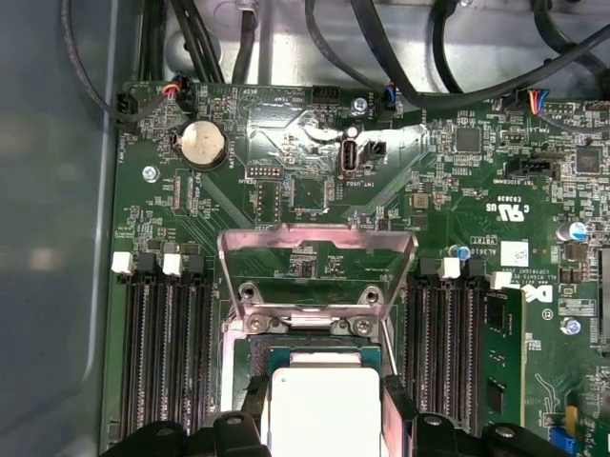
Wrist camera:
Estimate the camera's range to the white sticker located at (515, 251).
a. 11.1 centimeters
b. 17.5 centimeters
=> b
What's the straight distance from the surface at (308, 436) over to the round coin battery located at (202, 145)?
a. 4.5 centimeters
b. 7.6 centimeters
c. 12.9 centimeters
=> c
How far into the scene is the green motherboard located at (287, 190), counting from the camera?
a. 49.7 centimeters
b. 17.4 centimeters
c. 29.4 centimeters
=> b
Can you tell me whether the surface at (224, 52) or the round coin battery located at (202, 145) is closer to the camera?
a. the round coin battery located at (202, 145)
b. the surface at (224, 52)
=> a
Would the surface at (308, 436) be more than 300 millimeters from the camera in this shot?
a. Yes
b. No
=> b
